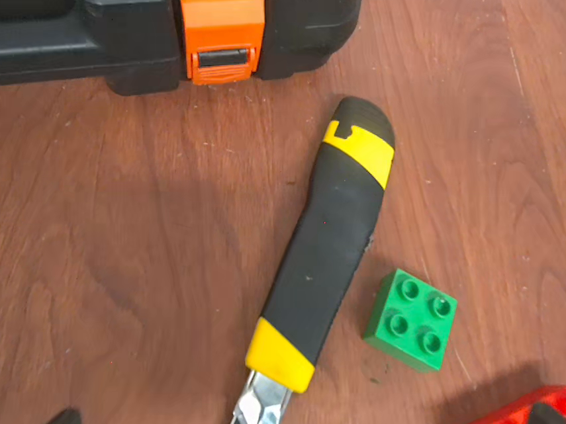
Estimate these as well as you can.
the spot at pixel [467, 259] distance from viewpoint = 0.235 m
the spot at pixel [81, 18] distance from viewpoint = 0.185 m
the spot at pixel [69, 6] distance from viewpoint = 0.197 m
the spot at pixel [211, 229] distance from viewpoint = 0.221 m
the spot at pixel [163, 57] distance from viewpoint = 0.202 m
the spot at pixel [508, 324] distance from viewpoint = 0.227 m
